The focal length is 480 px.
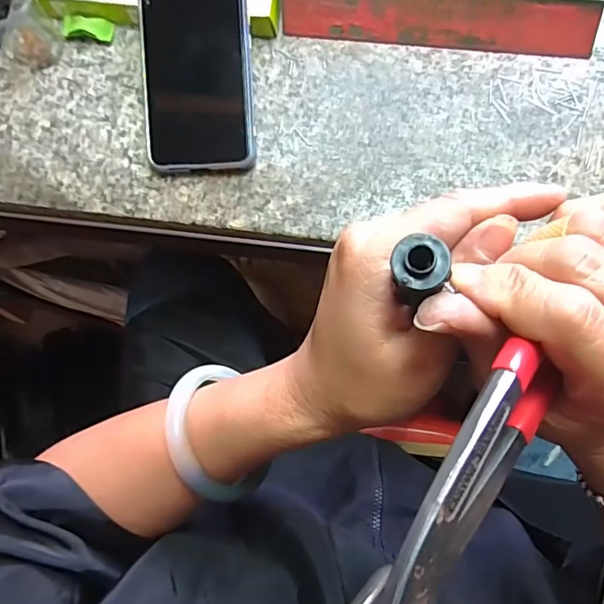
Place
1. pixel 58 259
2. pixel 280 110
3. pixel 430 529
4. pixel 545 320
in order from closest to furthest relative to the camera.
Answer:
pixel 430 529 < pixel 545 320 < pixel 280 110 < pixel 58 259

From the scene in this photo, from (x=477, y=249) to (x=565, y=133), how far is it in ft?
0.798

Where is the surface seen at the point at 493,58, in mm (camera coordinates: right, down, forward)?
(149, -183, 359)

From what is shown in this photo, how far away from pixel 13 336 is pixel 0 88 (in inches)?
35.37

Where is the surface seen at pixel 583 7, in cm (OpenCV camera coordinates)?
(20.6, -21.2, 33.4)

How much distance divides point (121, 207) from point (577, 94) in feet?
1.127

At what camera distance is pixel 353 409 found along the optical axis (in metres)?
0.181

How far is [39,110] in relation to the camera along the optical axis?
406mm

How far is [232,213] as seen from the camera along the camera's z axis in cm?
36.4

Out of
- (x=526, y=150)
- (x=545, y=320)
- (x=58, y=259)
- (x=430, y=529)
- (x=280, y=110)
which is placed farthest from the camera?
(x=58, y=259)

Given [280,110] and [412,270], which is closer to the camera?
[412,270]

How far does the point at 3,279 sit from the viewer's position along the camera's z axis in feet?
2.534

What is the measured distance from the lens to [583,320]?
119 mm

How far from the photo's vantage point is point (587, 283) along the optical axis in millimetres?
125

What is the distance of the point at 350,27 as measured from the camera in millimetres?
375

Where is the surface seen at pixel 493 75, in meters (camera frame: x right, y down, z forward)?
(0.148, -0.169, 0.356)

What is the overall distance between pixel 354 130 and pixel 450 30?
0.340 ft

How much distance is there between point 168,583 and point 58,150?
311mm

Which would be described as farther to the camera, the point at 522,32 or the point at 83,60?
the point at 83,60

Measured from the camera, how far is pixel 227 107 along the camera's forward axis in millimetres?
376

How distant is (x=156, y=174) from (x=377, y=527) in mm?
306

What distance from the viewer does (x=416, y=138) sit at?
35.5cm

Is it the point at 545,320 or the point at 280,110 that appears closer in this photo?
the point at 545,320
